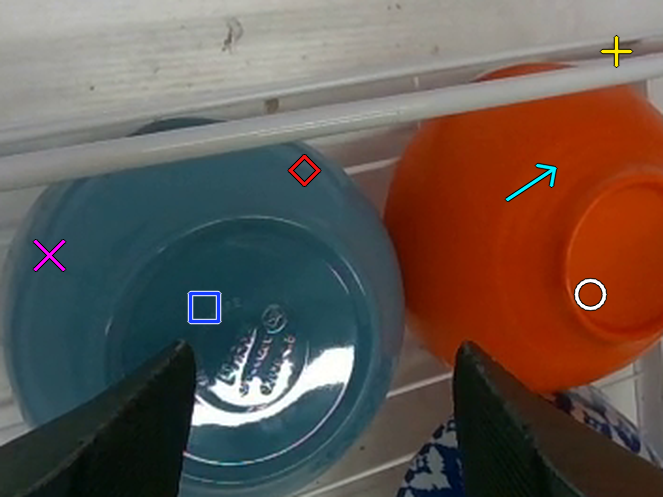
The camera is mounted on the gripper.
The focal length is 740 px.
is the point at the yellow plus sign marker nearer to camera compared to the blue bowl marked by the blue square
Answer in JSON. {"result": false}
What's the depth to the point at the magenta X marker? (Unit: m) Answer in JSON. {"result_m": 0.171}
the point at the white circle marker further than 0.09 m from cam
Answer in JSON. {"result": true}
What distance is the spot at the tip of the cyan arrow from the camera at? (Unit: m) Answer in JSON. {"result_m": 0.203}
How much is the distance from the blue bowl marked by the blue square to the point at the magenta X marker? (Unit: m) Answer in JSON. {"result_m": 0.037}
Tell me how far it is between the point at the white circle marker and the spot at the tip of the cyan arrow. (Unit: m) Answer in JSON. {"result_m": 0.036}
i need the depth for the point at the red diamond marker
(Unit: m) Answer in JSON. {"result_m": 0.196}
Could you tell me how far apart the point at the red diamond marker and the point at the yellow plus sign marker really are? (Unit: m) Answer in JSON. {"result_m": 0.189}
